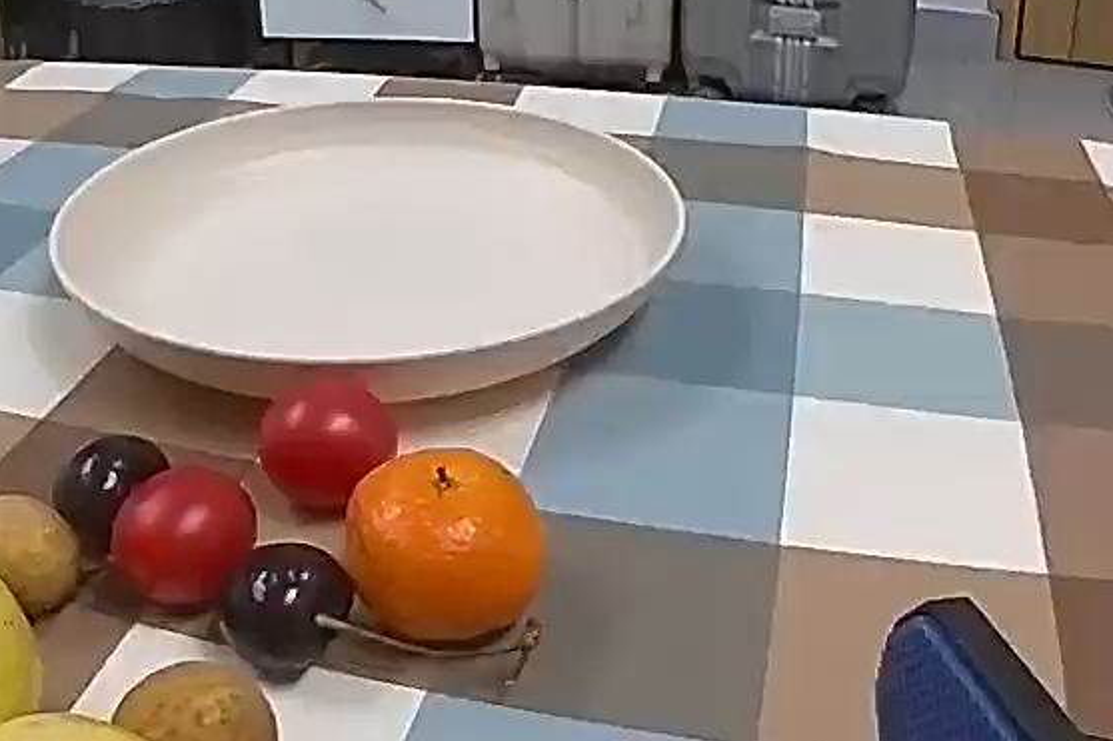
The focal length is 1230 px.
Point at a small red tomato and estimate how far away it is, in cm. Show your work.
Location: (188, 524)
Edges: (141, 592), (222, 474)
Apparent span = sqrt((222 - 141)^2 + (592 - 474)^2) = 143 px
Physical span: about 3.0 cm
Depth = focal length * physical span / apparent span = 1230 * 3.0 / 143 = 25.8 cm
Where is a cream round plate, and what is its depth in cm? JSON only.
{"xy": [420, 244], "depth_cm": 40.8}
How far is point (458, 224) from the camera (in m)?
0.420
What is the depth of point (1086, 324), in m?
0.341
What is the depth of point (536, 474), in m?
0.296
